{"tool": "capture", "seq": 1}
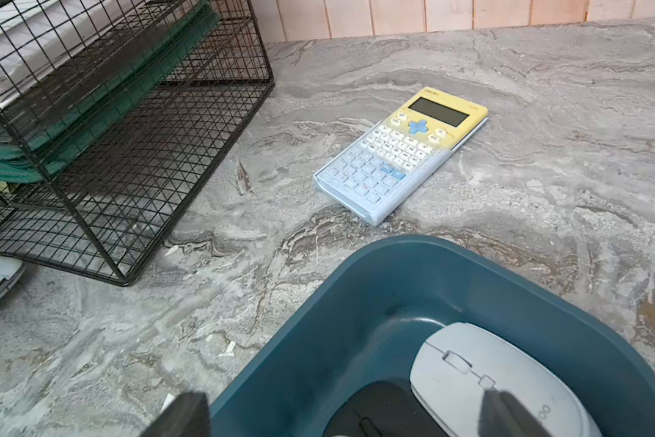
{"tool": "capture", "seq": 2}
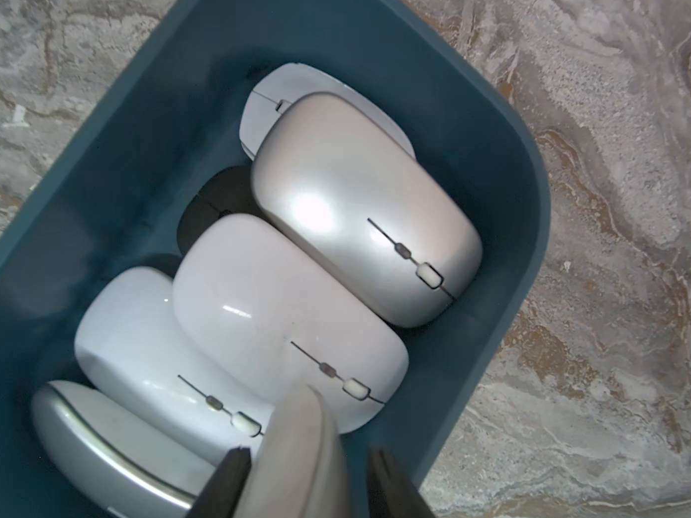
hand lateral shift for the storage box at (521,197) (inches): right: 3.6
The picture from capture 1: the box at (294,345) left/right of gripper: left
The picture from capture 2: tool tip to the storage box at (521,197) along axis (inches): 3.2
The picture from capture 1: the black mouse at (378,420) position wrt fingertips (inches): right: 0.6; down: 4.5; forward: 3.1
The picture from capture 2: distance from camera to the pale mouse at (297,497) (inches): 3.0
